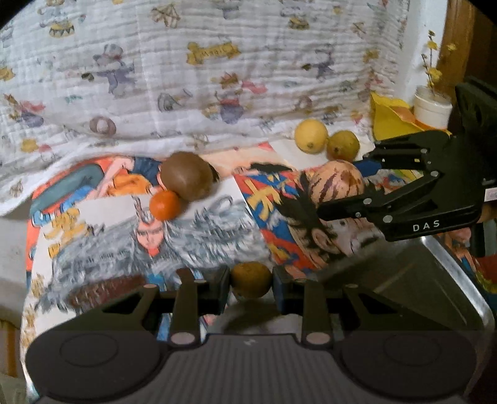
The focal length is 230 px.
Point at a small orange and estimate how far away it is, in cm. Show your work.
Position in the image: (165, 204)
Endpoints: (155, 218), (176, 193)
Span in pixels = sqrt((176 - 155)**2 + (218 - 193)**2) = 33 px
Actual span ~ 3.4 cm
Distance from the camera = focal length * actual span / span in pixels = 230 * 3.4 / 33 = 23.7 cm
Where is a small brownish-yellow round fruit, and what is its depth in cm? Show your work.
Position in the image: (250, 279)
Endpoints: (251, 262), (252, 299)
Span in pixels = sqrt((252 - 251)**2 + (299 - 262)**2) = 37 px
Actual span ~ 2.5 cm
Distance from the camera = focal length * actual span / span in pixels = 230 * 2.5 / 37 = 15.5 cm
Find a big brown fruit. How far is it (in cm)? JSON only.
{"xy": [187, 180], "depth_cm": 23.5}
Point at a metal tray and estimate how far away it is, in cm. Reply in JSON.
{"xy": [435, 279], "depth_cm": 20.3}
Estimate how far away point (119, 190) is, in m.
0.25
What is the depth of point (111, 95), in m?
0.22
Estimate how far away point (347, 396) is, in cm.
3.5
